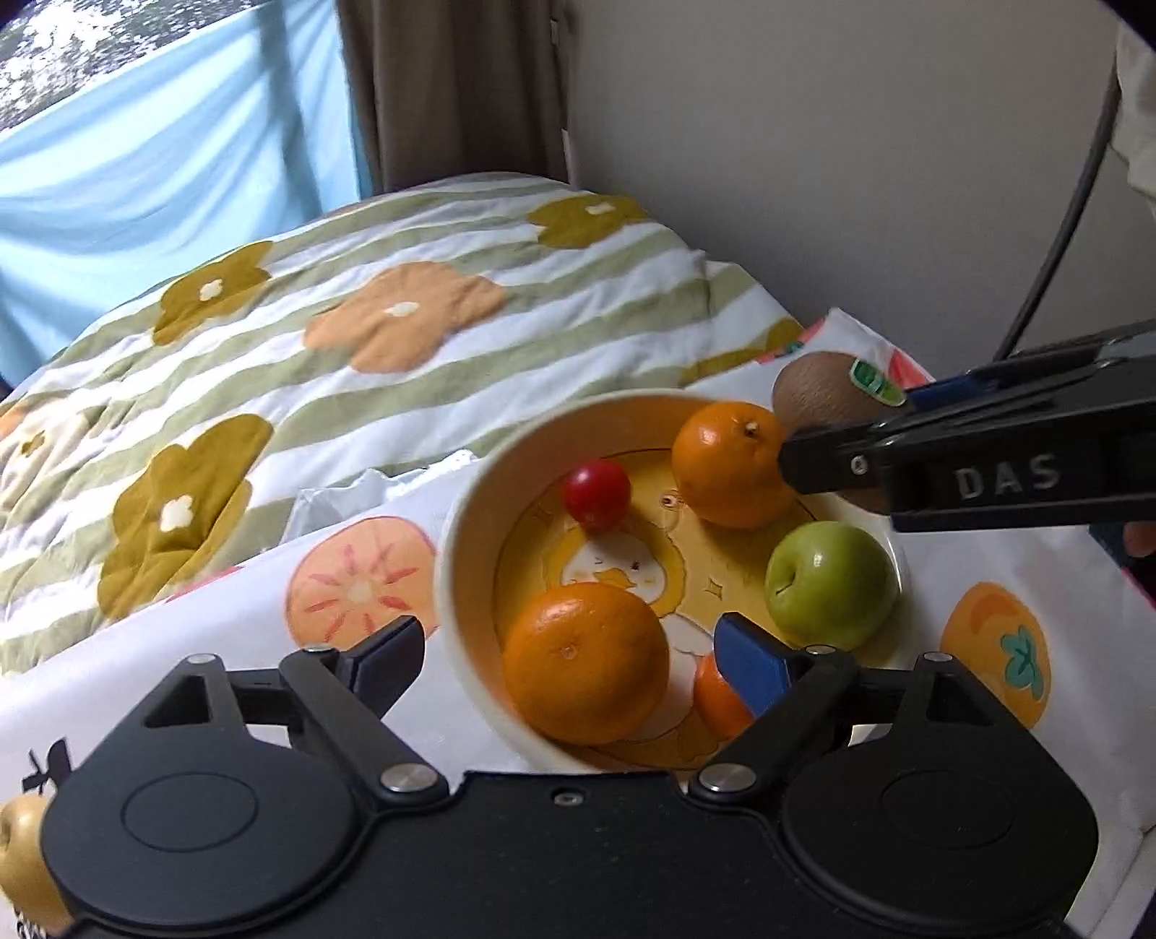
**Question:** With the gripper at the image centre, which of its sides is more likely to bump the fruit-print cloth located at (217,636), right or left?
**Answer:** left

**Question:** Once the photo is flipped top to bottom, which side of the frame holds the fruit-print cloth located at (217,636), right or left?
**Answer:** left

